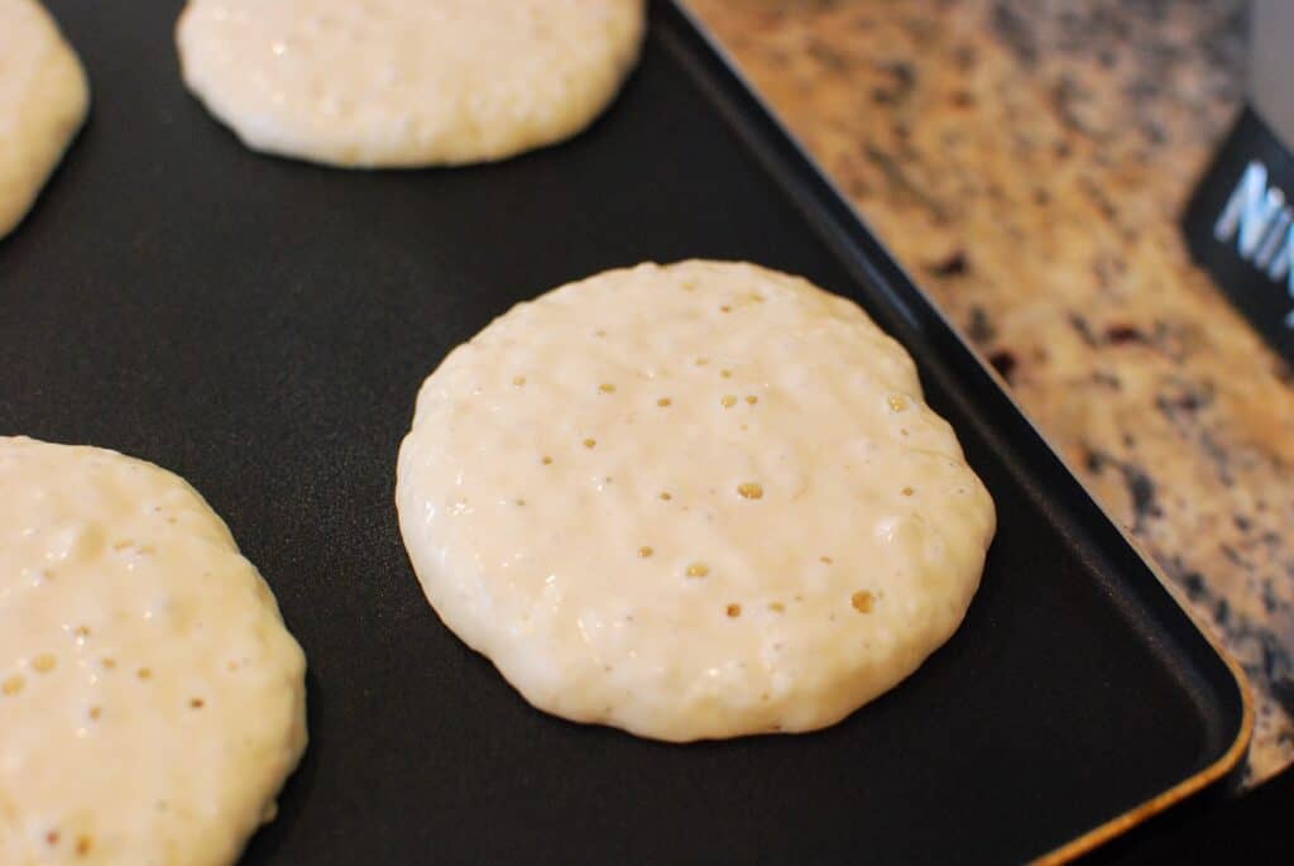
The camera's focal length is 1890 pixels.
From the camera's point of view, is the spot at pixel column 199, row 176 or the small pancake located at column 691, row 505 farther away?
The spot at pixel column 199, row 176.

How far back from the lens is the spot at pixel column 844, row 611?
Approx. 31.6 cm.

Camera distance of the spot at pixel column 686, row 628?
Approx. 31.3 cm.

